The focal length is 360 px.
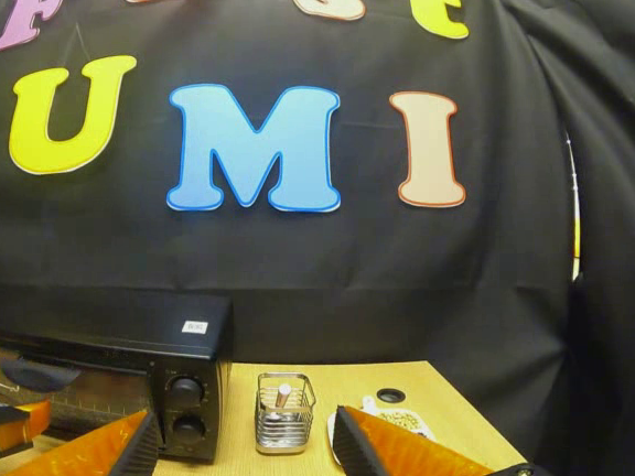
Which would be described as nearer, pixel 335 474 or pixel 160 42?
pixel 335 474

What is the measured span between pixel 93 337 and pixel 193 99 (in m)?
0.551

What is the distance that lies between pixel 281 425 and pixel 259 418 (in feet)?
0.102

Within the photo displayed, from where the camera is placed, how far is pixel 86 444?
8.5 cm

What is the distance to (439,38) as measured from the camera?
73.0 cm

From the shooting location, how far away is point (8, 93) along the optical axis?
0.542m

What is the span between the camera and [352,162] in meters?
0.694

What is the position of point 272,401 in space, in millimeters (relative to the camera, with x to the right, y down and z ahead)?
(-49, 239, 409)

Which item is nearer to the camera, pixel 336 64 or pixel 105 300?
pixel 105 300

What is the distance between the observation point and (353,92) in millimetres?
691

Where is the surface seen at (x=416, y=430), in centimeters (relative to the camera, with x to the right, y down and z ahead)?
(15.9, 30.0, 42.4)

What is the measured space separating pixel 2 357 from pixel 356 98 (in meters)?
0.794

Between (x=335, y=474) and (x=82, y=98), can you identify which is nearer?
(x=335, y=474)

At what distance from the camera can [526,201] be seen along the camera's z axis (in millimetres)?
740

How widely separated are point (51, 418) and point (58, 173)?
1.860 feet

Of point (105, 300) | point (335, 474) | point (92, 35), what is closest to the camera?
point (335, 474)

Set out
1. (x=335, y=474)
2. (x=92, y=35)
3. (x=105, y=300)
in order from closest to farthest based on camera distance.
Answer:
(x=335, y=474) → (x=105, y=300) → (x=92, y=35)

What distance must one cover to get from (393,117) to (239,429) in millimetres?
714

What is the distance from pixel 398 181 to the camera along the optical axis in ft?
2.328

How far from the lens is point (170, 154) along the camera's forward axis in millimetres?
634

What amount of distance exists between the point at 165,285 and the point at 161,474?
1.399ft

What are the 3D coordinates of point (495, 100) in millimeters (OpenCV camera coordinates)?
(463, -388, 741)

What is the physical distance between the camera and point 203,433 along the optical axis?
31.9 cm
